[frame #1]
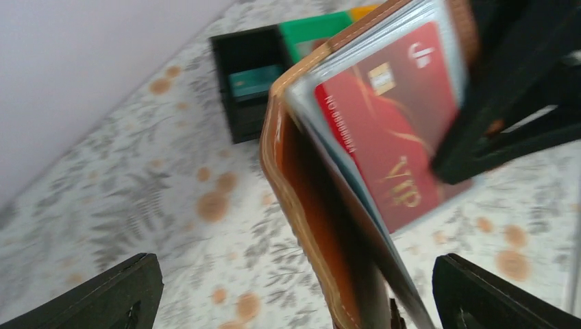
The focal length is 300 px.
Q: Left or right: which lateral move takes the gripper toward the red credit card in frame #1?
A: right
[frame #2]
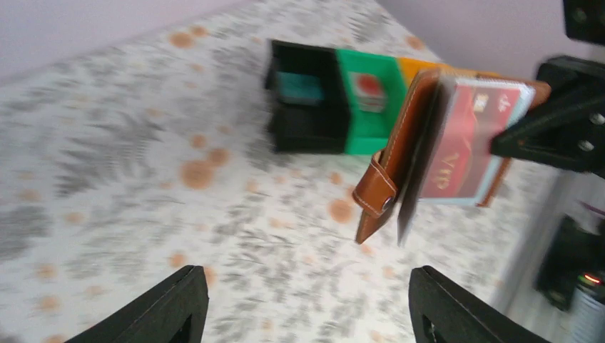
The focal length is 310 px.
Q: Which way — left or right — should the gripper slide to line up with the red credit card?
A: right
